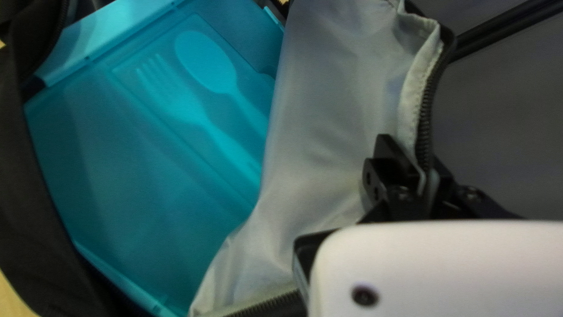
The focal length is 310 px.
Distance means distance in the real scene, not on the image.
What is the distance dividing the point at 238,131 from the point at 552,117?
0.583m

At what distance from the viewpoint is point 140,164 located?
0.194m

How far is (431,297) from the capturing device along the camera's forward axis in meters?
0.063

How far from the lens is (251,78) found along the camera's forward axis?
9.78 inches

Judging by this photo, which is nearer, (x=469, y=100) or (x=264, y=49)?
(x=264, y=49)

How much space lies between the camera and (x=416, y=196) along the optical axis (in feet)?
0.374

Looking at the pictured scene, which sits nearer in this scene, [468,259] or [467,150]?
[468,259]

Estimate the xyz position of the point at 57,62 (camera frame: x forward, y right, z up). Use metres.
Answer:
(0.178, -0.127, 0.053)

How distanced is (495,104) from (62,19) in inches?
26.65

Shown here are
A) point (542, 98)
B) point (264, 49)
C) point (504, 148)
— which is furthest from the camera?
point (504, 148)

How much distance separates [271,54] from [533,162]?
1.822 ft

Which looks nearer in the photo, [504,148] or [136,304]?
[136,304]

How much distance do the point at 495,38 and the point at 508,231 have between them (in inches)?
25.47

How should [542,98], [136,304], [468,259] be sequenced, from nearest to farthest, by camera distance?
[468,259], [136,304], [542,98]

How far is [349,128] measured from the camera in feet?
0.625

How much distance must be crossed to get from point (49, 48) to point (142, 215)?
10.8 cm

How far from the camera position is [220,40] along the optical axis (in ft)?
0.786

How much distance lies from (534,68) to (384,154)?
0.582m

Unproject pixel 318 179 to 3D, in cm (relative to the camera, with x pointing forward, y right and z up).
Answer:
(18.0, 2.4, -1.5)

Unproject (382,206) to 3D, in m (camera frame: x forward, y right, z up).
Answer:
(0.115, 0.039, -0.020)

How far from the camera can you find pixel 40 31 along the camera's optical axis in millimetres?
170

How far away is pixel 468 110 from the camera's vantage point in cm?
62.2

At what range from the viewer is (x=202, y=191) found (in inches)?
8.25
